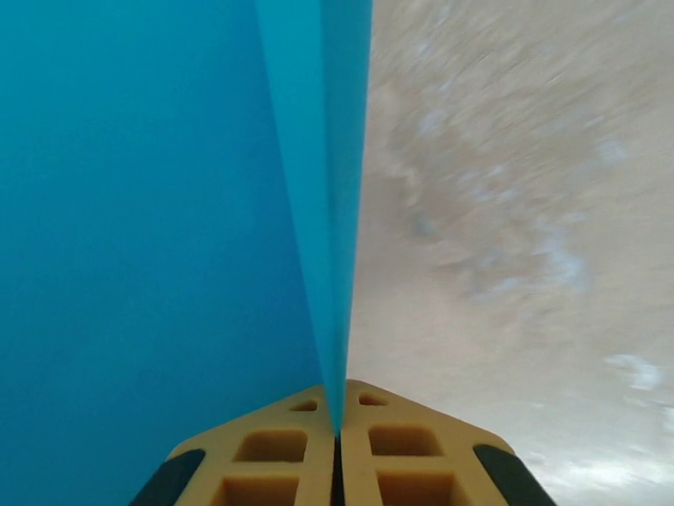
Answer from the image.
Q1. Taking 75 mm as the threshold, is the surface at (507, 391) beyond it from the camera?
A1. Yes

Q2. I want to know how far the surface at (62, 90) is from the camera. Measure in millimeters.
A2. 119 mm

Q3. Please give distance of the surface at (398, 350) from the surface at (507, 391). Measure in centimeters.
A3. 4.4 cm

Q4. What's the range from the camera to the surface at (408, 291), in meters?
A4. 0.166 m

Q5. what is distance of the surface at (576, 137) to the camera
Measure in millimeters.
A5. 148 mm

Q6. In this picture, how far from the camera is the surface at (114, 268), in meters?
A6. 0.124 m

